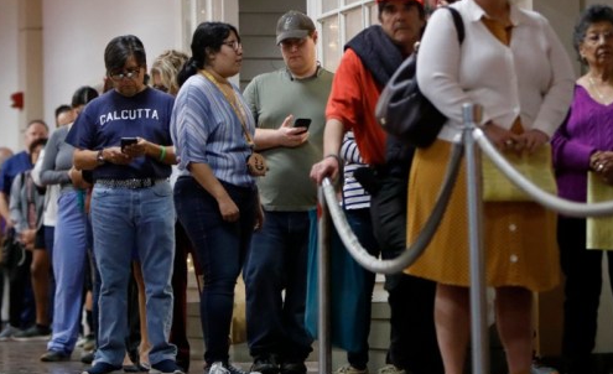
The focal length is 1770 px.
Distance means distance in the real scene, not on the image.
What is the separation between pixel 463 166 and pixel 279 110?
2.68 metres

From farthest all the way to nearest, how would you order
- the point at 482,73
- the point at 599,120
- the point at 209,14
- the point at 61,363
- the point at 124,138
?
1. the point at 209,14
2. the point at 61,363
3. the point at 124,138
4. the point at 599,120
5. the point at 482,73

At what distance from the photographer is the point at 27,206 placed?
1372 cm

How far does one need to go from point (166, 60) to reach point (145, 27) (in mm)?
8299

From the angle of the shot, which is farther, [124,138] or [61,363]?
[61,363]

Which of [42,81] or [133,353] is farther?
[42,81]

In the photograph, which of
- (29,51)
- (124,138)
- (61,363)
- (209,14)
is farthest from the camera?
(29,51)

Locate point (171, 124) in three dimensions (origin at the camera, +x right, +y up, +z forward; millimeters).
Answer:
(-597, 277, 7835)

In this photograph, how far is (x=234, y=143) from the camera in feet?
25.0

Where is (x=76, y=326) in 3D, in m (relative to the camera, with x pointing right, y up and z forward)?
(-1.33, -0.80, 10.23)

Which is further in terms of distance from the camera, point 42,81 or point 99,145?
point 42,81

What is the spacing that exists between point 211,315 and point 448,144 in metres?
2.15

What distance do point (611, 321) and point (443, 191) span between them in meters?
3.06

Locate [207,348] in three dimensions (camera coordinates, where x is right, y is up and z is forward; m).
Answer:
(-0.42, -0.69, 7.58)

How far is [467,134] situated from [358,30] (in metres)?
4.87

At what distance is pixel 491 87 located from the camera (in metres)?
5.61

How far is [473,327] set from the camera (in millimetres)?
5232

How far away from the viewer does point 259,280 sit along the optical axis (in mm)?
8049

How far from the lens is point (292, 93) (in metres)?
8.25

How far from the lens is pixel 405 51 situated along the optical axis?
6850 mm

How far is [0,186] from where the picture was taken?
1437cm

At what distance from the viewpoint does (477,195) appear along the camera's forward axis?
5199 mm

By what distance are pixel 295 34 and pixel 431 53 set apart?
8.33 feet
